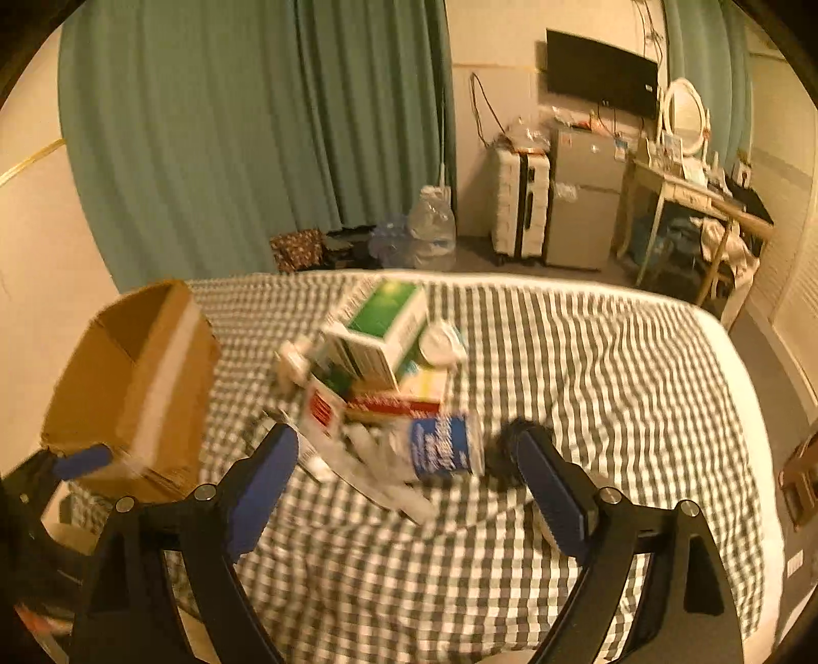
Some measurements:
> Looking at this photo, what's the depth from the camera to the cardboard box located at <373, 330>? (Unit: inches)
11.2 inches or so.
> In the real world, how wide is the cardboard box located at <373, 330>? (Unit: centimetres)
I'd put it at 8.5 centimetres.
